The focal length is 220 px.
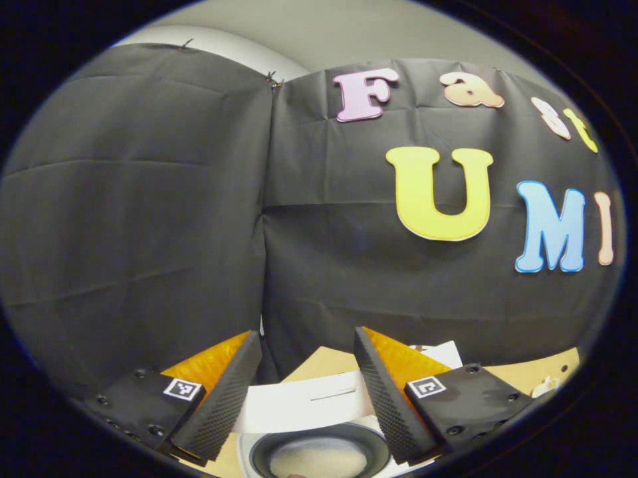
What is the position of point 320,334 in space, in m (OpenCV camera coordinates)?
(0.012, 0.424, 0.750)

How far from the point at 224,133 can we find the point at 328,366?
1.043 m

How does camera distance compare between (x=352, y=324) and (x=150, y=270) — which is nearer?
(x=150, y=270)

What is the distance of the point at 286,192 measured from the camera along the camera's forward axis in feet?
2.710

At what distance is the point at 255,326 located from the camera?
882mm

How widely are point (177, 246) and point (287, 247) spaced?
0.416 m

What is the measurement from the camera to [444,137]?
507 millimetres

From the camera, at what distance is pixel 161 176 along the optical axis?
49.7 cm

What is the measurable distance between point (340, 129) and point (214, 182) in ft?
1.699

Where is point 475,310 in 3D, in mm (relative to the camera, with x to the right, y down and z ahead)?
(474, 238, 474)

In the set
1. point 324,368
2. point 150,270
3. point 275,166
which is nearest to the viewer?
point 150,270

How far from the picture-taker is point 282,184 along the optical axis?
839 mm

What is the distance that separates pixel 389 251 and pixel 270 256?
1.613ft

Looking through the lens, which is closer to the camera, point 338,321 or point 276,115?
point 338,321

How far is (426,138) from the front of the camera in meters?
0.539

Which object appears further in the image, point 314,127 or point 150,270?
point 314,127

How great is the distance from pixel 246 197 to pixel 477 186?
2.735ft

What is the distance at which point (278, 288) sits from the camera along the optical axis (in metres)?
0.853

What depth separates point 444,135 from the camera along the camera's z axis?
50.4cm

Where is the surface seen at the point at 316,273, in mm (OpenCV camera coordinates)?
(-8, 139, 751)

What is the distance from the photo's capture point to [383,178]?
623 mm

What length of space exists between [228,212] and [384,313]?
691 mm

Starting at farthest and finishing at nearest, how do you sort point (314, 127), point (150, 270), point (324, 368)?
1. point (314, 127)
2. point (324, 368)
3. point (150, 270)
